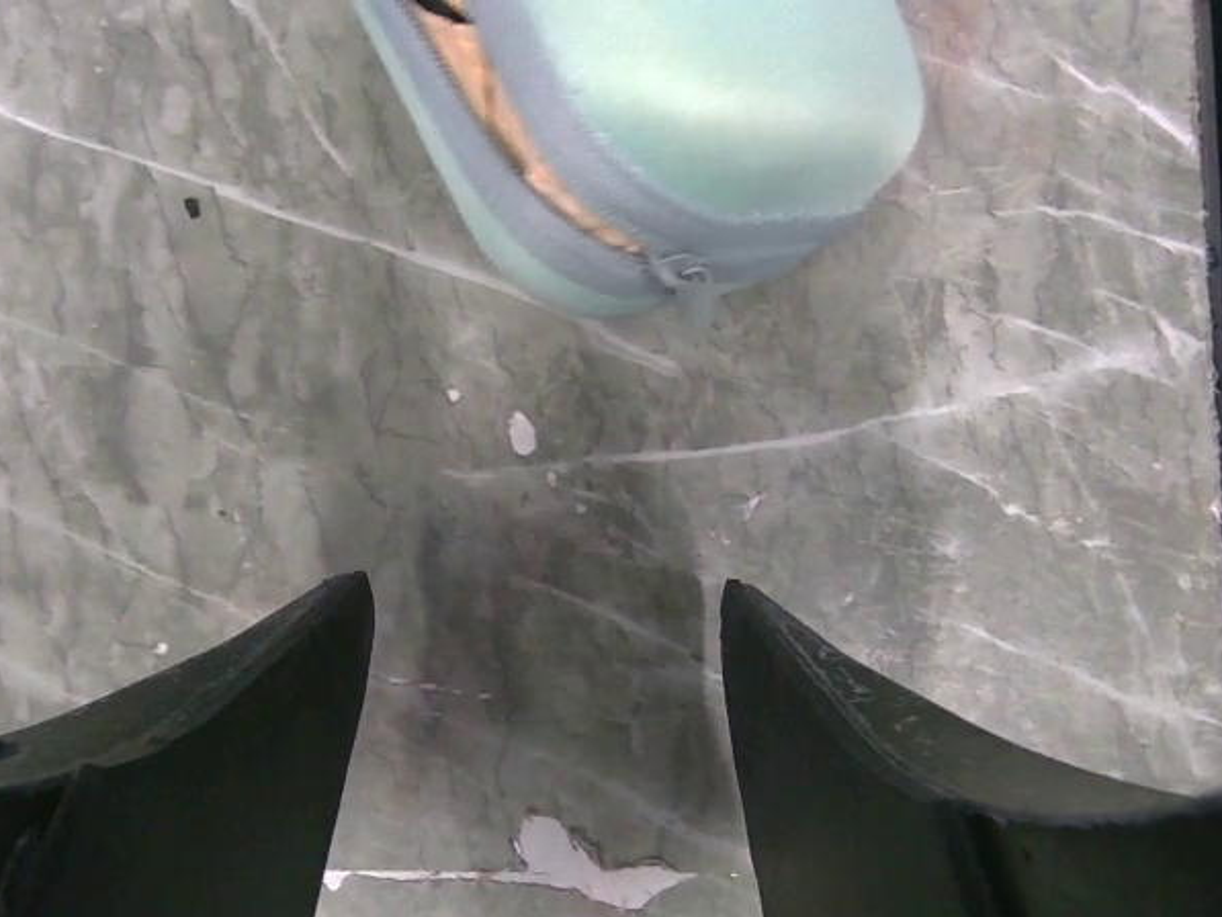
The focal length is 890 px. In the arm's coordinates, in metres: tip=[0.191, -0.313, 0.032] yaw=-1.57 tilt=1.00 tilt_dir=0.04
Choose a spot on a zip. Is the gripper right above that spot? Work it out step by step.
Zip: at (678, 273)
Where the gripper would land: (556, 600)
Error right in the image ~ 0.021 m
Error up in the image ~ 0.046 m
Image right, in the arm's axes = (cos(yaw), sin(yaw)) = (cos(-1.57), sin(-1.57)) = (0.001, -1.000)
Image up, in the arm's axes = (-sin(yaw), cos(yaw)) = (1.000, 0.001)
Move = error right * image right + error up * image up = 0.021 * (0.001, -1.000) + 0.046 * (1.000, 0.001) = (0.046, -0.021) m
New position = tip + move = (0.191, -0.313) + (0.046, -0.021) = (0.237, -0.334) m
Length of the move = sqrt(0.046**2 + (-0.021)**2) = 0.051 m
Lined up (within 0.02 m)? 0.051 >= 0.02, so no
